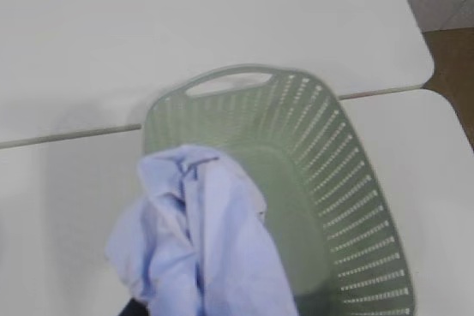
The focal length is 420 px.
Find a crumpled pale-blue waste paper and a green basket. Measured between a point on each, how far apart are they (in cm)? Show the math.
Crumpled pale-blue waste paper: at (200, 248), depth: about 9.8 cm
Green basket: at (354, 223), depth: about 31.8 cm
Offset in the image plane: about 11.6 cm
Depth offset = 31.8 - 9.8 = 22.0 cm
Straight-line distance = sqrt(offset in the image plane^2 + depth offset^2) = sqrt(11.6^2 + 22.0^2) = 24.9 cm
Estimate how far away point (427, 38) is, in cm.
135.2
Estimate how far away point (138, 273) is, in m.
0.100
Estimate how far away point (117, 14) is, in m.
0.443
